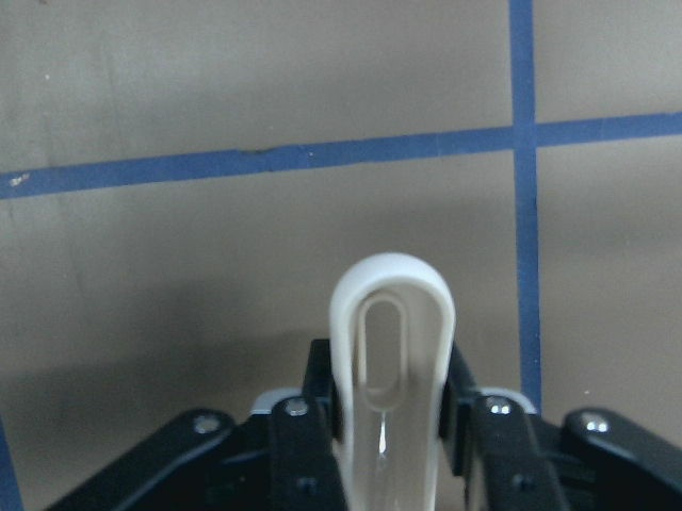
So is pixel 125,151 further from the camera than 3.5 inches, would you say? yes
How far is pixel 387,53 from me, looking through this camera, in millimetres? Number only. 197
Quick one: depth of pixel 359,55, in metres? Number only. 0.196
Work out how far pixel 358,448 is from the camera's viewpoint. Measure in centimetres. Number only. 15.5
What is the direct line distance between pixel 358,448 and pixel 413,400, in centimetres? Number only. 2.5
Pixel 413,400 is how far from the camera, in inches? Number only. 5.8
